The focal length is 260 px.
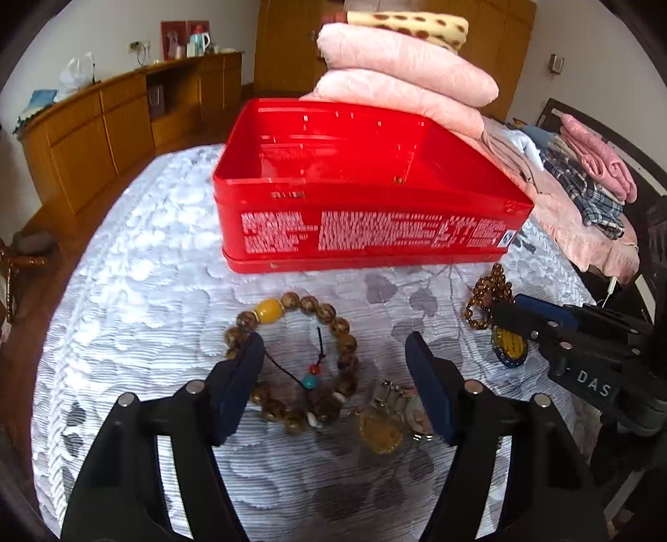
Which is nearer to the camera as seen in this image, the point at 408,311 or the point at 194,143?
the point at 408,311

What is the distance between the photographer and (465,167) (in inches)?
9.98

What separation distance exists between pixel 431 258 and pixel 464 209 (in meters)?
0.05

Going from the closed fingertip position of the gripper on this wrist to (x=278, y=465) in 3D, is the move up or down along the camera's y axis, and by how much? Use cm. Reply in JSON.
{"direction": "down", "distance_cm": 5.3}

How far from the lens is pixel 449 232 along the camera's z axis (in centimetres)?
16.7

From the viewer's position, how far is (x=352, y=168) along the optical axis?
0.31 m

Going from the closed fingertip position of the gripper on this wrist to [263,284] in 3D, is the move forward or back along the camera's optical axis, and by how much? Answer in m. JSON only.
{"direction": "forward", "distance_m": 0.030}

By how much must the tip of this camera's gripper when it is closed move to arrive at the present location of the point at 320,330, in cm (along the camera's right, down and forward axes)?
(-0.8, -0.2, 1.4)

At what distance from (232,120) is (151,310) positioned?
2.24 metres

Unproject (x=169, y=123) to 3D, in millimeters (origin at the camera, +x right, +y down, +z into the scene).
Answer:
(-1134, -1030, 1254)

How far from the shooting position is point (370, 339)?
0.14 meters

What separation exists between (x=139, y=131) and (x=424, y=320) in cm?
179.2

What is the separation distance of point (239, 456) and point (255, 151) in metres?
0.30

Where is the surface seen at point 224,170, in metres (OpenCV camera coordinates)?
(-0.067, -0.063, 0.136)

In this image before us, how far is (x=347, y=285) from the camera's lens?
0.17m

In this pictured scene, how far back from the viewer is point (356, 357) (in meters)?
0.13

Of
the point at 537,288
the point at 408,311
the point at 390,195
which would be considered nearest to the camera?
the point at 390,195

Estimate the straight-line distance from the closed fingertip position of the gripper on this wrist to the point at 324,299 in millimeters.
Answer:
36

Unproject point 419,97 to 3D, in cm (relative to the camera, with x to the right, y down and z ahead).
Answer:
(28.4, -60.0, 68.6)

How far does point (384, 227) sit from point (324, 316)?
0.06 meters

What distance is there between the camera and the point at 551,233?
2.303 ft

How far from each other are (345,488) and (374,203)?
0.15 meters

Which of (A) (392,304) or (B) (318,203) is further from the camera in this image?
(A) (392,304)

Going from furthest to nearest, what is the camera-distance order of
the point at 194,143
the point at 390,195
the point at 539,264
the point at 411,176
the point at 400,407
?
the point at 194,143, the point at 411,176, the point at 539,264, the point at 390,195, the point at 400,407

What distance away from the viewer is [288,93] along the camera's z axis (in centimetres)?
284.1

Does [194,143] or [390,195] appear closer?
[390,195]

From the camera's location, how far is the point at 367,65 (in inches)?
25.10
